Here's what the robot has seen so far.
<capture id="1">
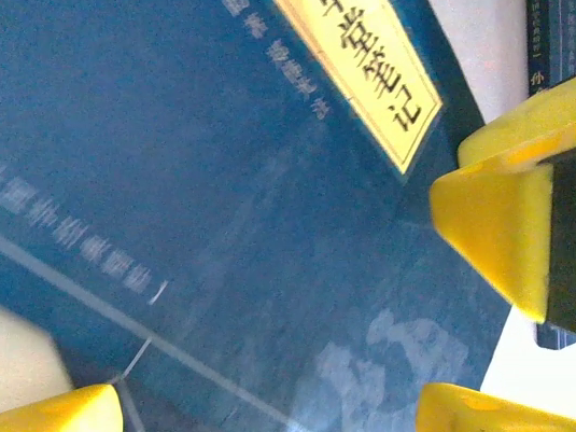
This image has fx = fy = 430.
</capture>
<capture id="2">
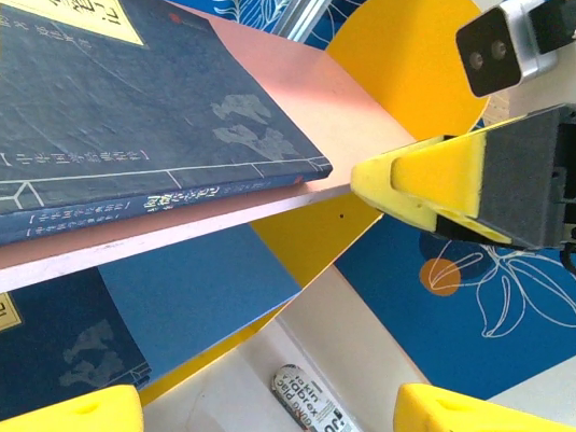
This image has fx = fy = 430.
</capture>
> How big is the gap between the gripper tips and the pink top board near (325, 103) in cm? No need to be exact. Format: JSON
{"estimate_cm": 33}
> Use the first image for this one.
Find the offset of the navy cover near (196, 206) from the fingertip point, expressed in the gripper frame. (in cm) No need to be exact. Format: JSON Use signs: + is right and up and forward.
{"right_cm": -2, "up_cm": 4, "forward_cm": 3}
